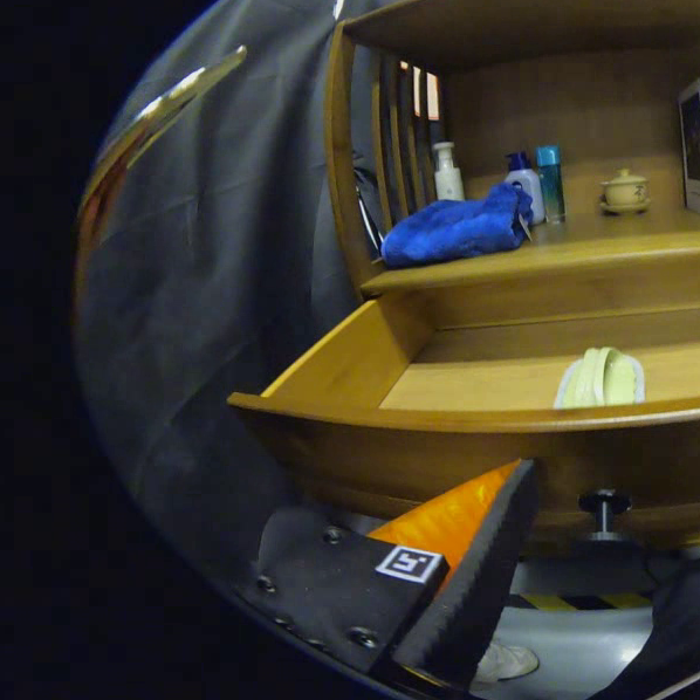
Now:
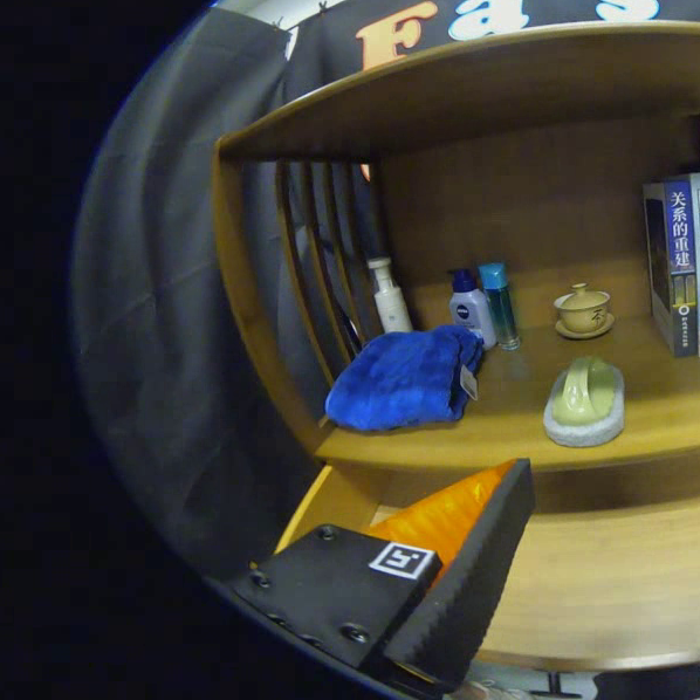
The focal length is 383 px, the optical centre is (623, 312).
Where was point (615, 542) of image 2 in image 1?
[659, 366]
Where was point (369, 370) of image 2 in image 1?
[431, 216]
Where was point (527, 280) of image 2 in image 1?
[575, 170]
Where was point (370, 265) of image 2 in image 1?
[435, 147]
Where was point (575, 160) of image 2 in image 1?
[620, 77]
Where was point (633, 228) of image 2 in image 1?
[670, 133]
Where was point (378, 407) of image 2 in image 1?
[439, 236]
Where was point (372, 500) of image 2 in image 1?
[407, 349]
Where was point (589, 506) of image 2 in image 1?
[631, 342]
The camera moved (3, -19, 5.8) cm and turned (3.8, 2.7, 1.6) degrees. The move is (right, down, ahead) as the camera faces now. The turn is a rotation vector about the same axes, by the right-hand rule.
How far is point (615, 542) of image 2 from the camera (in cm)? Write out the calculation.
Same point in image 1: (659, 366)
Lens distortion: too large to triangulate
Estimated depth ≈ 33.9 cm
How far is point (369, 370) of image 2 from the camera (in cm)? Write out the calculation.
Same point in image 1: (431, 216)
Lens distortion: too large to triangulate
Estimated depth ≈ 39.6 cm
